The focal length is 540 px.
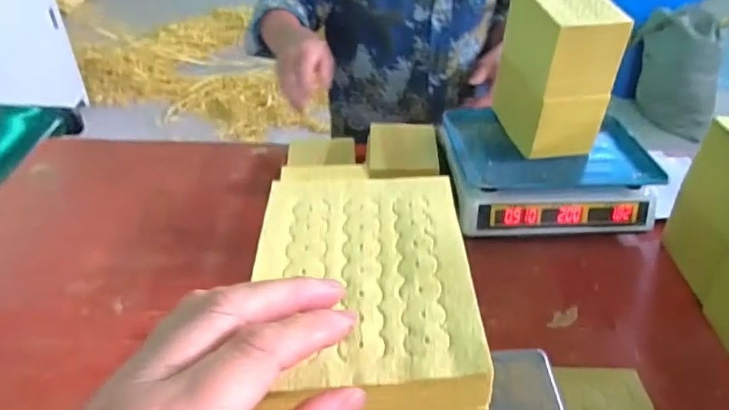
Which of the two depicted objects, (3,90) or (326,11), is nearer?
(326,11)

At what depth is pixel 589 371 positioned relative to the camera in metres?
0.60

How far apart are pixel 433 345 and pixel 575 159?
659mm

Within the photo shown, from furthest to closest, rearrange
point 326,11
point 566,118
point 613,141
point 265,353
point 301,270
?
point 326,11, point 613,141, point 566,118, point 301,270, point 265,353

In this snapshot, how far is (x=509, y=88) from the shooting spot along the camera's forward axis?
2.749 ft

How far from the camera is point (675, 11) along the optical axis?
94.30 inches

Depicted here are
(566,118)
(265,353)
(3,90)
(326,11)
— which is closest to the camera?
(265,353)

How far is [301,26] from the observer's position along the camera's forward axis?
1.05 m

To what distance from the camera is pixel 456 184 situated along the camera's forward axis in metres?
0.83

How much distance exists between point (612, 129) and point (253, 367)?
2.922ft

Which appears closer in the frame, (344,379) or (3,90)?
(344,379)

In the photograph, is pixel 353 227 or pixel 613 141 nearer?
pixel 353 227

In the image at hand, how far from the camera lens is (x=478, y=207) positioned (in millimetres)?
770

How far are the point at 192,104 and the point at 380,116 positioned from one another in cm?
192.1

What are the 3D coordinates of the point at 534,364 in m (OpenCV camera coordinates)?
(0.169, 0.158, 0.507)

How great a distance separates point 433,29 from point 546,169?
0.39 m

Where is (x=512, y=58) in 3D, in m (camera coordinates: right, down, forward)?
(0.233, -0.228, 0.819)

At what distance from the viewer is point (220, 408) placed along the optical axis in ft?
0.58

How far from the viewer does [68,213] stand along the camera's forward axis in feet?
2.82

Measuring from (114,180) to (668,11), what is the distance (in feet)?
8.32

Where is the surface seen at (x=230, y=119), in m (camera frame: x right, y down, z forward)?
(-0.637, -0.417, 2.769)

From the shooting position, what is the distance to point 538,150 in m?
0.80

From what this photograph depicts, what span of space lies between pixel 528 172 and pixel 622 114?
197.3cm
